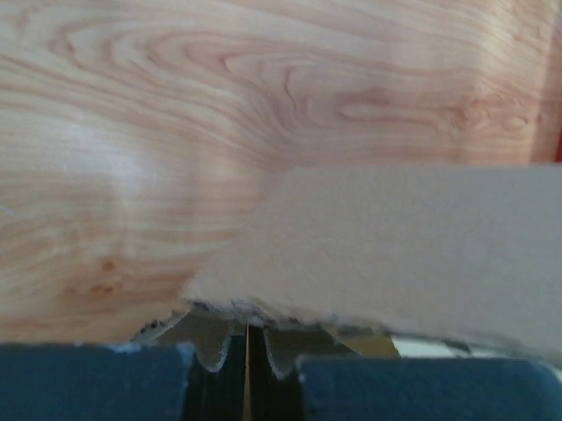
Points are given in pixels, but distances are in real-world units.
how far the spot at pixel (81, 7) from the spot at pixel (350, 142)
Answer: That's roughly 16.9 cm.
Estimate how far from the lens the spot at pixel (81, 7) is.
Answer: Somewhere near 16.4 cm.
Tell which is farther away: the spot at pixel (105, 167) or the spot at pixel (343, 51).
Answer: I think the spot at pixel (343, 51).
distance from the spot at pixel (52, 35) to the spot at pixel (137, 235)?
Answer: It comes to 8.9 cm.
